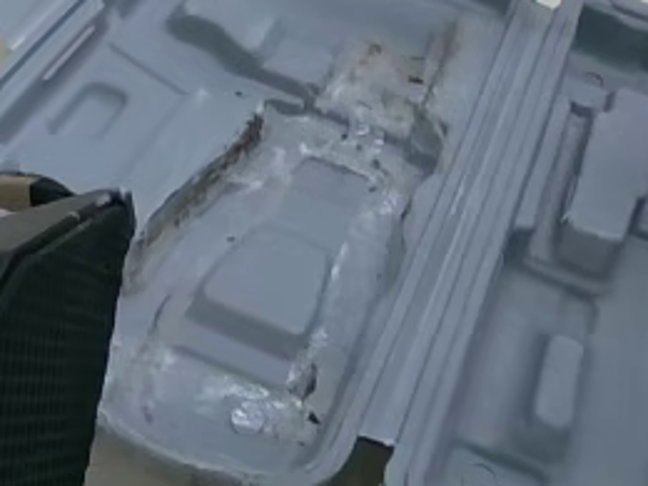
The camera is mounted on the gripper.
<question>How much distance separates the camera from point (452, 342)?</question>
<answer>Looks like 22cm.</answer>
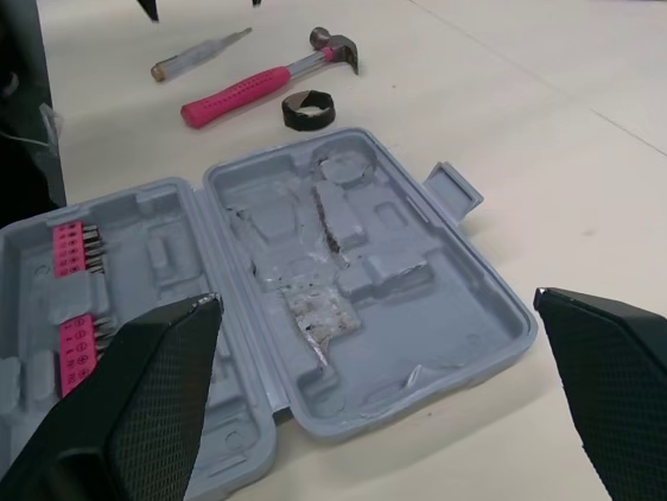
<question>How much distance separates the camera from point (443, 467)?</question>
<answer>Looks like 19cm.</answer>
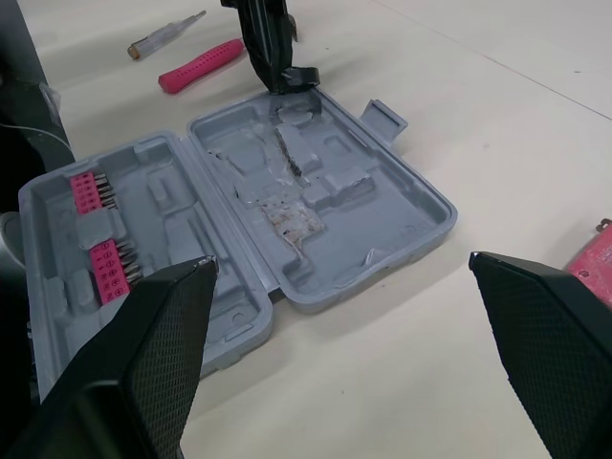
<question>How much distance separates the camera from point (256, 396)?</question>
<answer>Looks like 19cm.</answer>
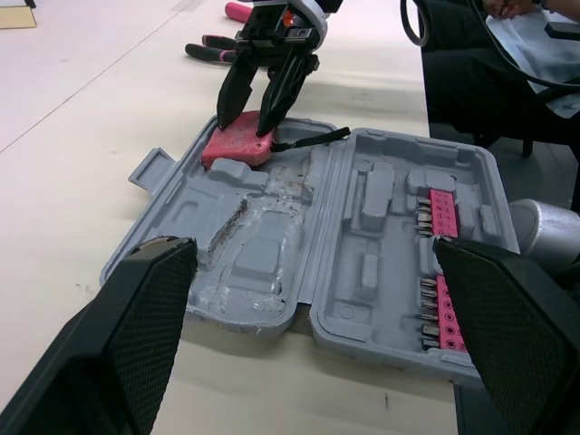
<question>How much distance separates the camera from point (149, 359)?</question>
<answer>Looks like 7cm.</answer>
